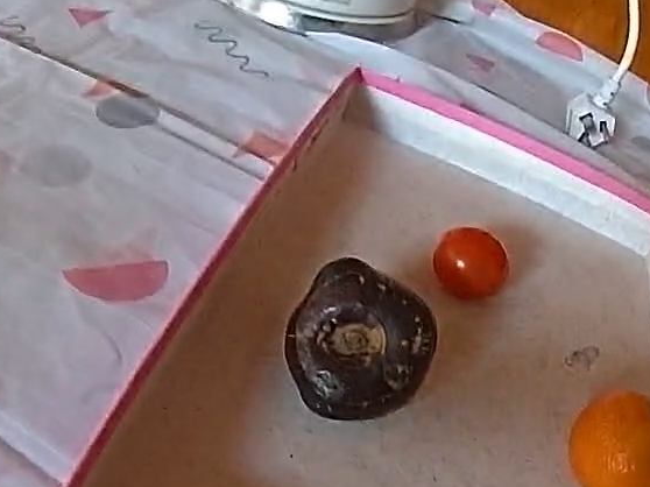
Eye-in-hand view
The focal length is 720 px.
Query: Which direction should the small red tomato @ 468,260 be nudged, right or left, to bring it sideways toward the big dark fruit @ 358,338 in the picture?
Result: left
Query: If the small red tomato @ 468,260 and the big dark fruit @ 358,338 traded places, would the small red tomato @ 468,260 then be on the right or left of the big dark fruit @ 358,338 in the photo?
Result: left
